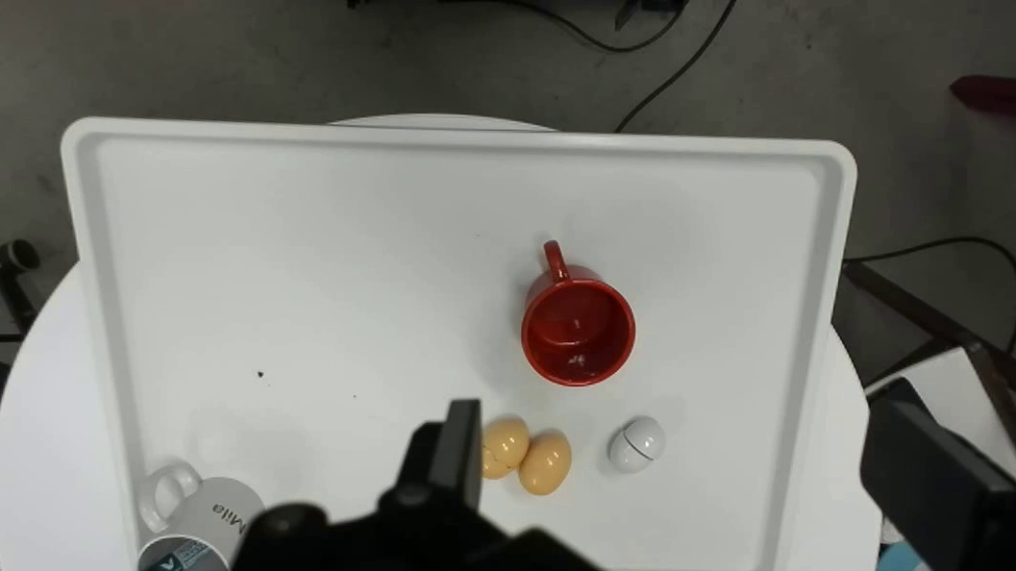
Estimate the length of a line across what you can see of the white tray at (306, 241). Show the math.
Physical size: about 65.2 cm
Opposite edges: (94, 339), (817, 363)
Size in the image = sqrt((817 - 94)^2 + (363 - 339)^2) = 723 px
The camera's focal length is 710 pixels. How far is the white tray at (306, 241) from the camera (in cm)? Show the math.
Distance from the camera = focal length * physical size / size in the image = 710 * 65.2 / 723 = 64.0 cm
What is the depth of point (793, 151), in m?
0.584
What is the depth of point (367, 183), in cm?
60.4
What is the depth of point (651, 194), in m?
0.608
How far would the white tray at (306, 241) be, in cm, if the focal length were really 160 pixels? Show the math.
Distance from the camera = focal length * physical size / size in the image = 160 * 65.2 / 723 = 14.4 cm
